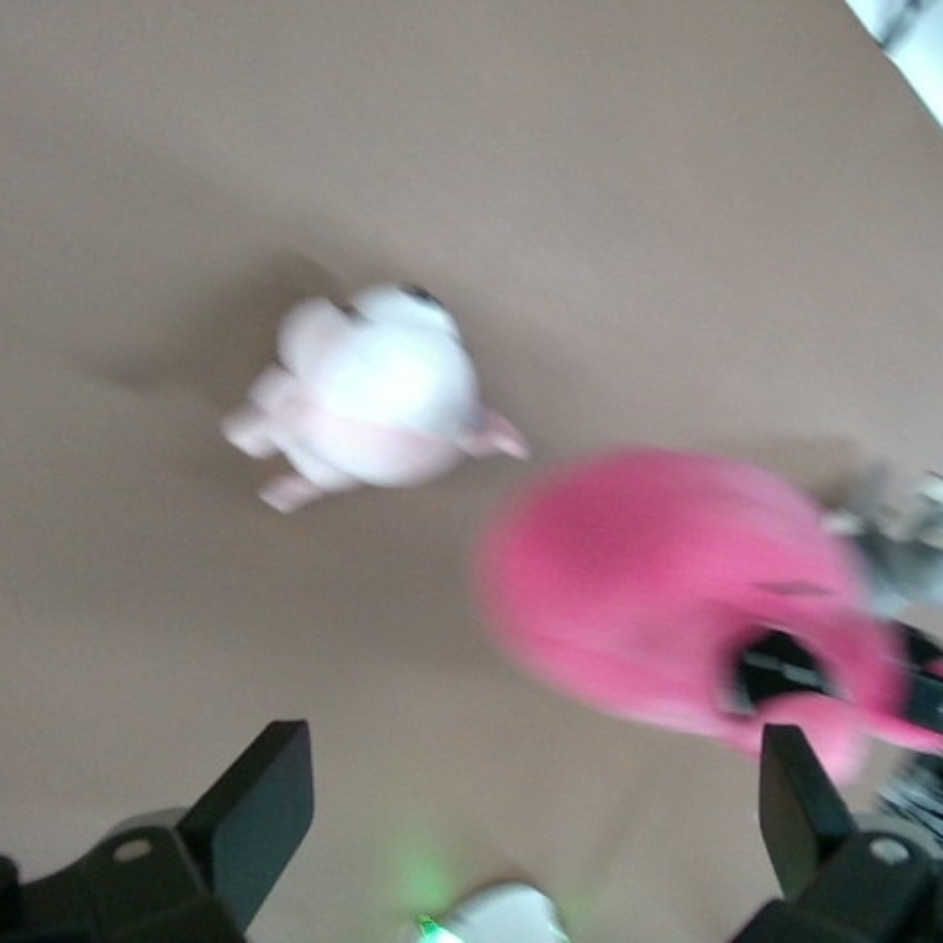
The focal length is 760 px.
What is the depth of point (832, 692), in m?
0.288
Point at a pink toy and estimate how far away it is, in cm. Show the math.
Pixel: (645, 568)
Edge pixels: (694, 731), (771, 475)
Size in the image = sqrt((771 - 694)^2 + (731 - 475)^2) = 267 px
Real size: about 11.1 cm
Distance = focal length * real size / size in the image = 760 * 11.1 / 267 = 31.6 cm
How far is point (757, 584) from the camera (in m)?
0.287
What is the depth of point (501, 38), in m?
0.517
